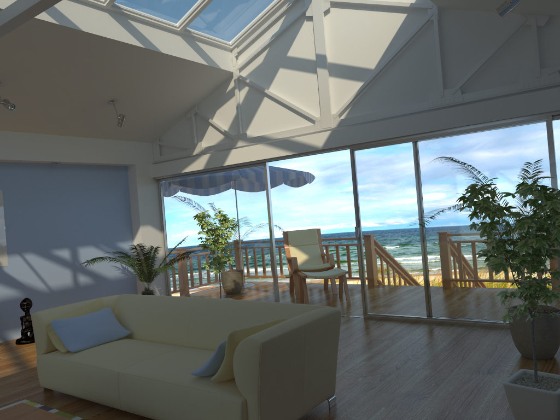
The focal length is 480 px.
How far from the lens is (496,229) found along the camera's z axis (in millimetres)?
2702

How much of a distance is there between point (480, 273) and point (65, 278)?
5.22 metres

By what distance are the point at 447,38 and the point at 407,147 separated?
1166 mm

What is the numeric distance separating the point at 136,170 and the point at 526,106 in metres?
5.35

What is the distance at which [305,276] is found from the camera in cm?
649

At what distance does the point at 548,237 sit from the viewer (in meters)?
2.71

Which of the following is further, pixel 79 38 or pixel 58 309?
pixel 79 38

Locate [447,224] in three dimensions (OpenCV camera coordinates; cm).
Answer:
(173, 15, 500)

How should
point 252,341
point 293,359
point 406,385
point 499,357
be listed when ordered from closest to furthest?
point 252,341
point 293,359
point 406,385
point 499,357

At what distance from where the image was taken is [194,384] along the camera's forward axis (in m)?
2.83

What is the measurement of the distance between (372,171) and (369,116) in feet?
2.03

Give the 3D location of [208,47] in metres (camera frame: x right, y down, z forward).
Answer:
(-0.92, -2.10, 6.25)

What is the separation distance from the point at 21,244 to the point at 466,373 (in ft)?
17.6

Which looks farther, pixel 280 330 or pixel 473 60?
pixel 473 60

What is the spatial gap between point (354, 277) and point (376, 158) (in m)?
3.01

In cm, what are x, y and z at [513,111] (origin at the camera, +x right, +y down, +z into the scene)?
(218, -92, 453)

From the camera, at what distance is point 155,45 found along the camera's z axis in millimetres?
5540

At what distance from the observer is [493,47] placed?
470 centimetres

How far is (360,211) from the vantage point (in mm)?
5587

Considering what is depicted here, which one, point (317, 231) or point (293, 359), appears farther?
point (317, 231)

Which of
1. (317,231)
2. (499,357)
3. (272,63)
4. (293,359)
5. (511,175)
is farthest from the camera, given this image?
(317,231)

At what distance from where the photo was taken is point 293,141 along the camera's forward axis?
6.01 m

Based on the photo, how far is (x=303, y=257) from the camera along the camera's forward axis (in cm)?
780
